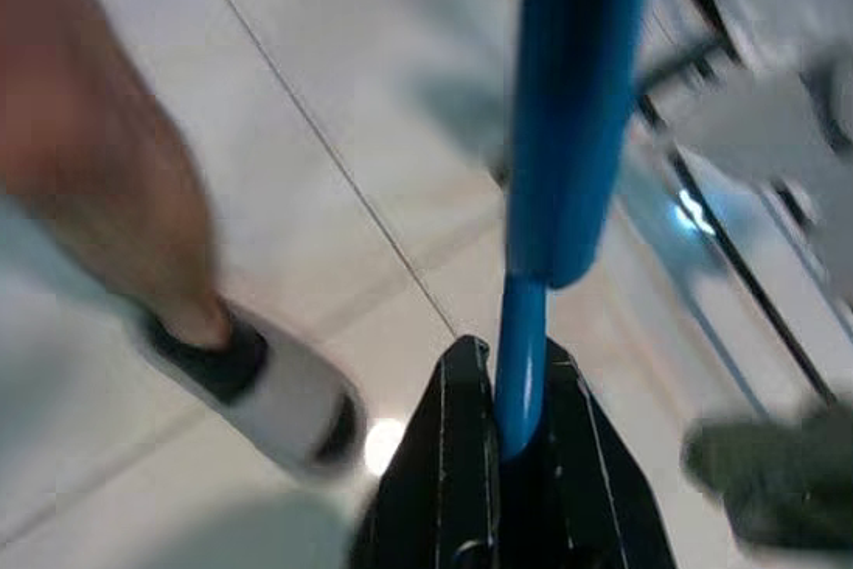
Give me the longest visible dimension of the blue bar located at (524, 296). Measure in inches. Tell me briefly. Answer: Around 0.9 inches, longest side.
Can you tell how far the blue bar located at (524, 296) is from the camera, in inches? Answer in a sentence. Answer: It's 3.5 inches away.
